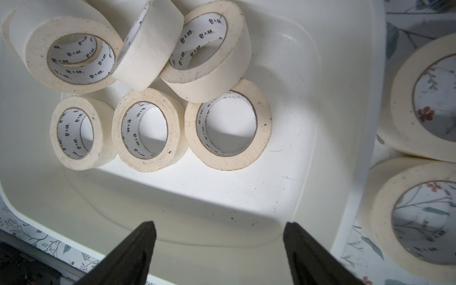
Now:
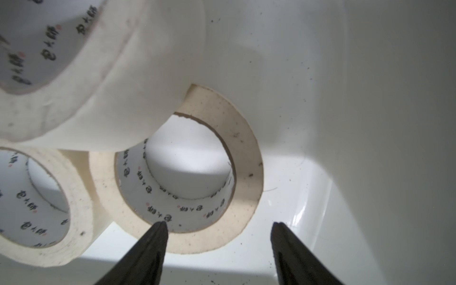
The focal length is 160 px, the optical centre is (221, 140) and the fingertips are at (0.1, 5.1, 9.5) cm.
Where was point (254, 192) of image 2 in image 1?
[266, 135]
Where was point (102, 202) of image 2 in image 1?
[185, 134]
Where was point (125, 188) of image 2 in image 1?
[197, 129]
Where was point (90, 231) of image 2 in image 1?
[174, 151]
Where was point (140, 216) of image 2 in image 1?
[203, 144]
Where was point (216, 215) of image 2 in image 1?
[244, 148]
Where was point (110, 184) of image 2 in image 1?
[192, 124]
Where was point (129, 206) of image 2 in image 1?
[198, 137]
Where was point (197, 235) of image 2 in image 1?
[232, 158]
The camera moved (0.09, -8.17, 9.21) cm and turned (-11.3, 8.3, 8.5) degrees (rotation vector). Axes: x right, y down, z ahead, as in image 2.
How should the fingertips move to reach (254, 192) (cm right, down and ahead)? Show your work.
In image 1: (266, 135)
Lens distortion: small
Corrected for the turn = (266, 135) rotated by (11.3, -8.3, -8.5) degrees = (239, 99)
Shift in y = 99 - 192 = -93 px
Pixels from centre = 99 - 140 = -41 px
Depth = (focal length × move down - pixels from centre × move ahead) / shift = (160 × (-8.17) - (-41) × 9.21) / (-93) = (-1307.2 - (-377.61)) / (-93) = -929.59 / (-93) = 10.0 cm
Right of the camera ≈ 2.1 cm
Down from the camera ≈ 3.0 cm
Offset = (right, down, depth) - fingertips = (2.1, 3.0, 10.0) - (0.1, 5.1, 9.5) = (2.0, -2.1, 0.5) cm
Would closing now pinch that exact spot? maybe
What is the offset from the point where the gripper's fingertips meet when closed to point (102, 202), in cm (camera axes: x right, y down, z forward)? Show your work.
In image 1: (185, 134)
Lens distortion: small
Corrected for the turn = (185, 134) rotated by (11.3, -8.3, -8.5) degrees = (155, 108)
Shift in y = 108 - 202 = -94 px
Pixels from centre = 108 - 140 = -32 px
Depth = (focal length × move down - pixels from centre × move ahead) / shift = (160 × (-8.17) - (-32) × 9.21) / (-94) = (-1307.2 - (-294.72)) / (-94) = -1012.48 / (-94) = 10.8 cm
Right of the camera ≈ -8.0 cm
Down from the camera ≈ 3.9 cm
Offset = (right, down, depth) - fingertips = (-8.0, 3.9, 10.8) - (0.1, 5.1, 9.5) = (-8.1, -1.2, 1.3) cm
Would closing now pinch that exact spot? no
